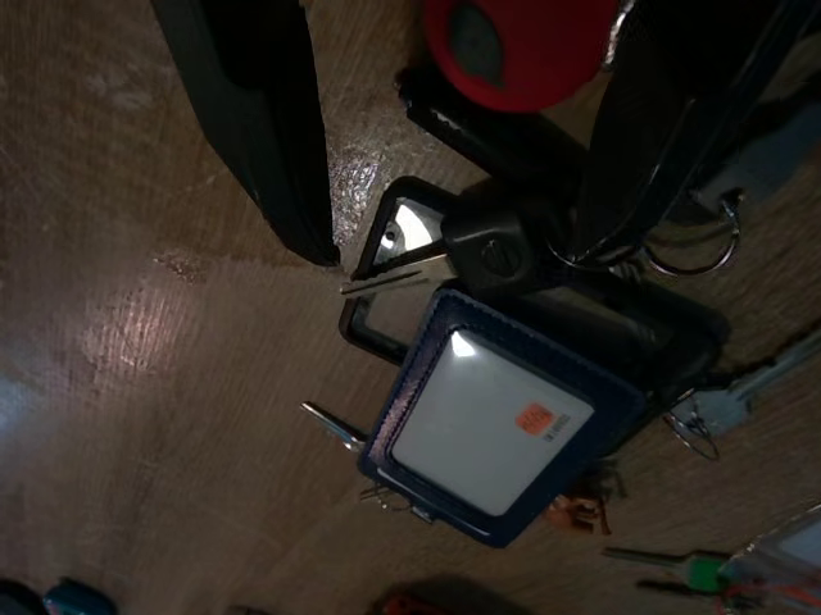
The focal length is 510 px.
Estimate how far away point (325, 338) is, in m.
0.193
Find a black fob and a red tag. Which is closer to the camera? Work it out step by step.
Black fob: pixel (494, 250), depth ≈ 13.5 cm
Red tag: pixel (518, 33), depth ≈ 10.2 cm
Depths: 10.2 < 13.5
Closer: red tag
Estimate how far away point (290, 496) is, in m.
0.279
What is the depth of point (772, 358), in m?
0.147
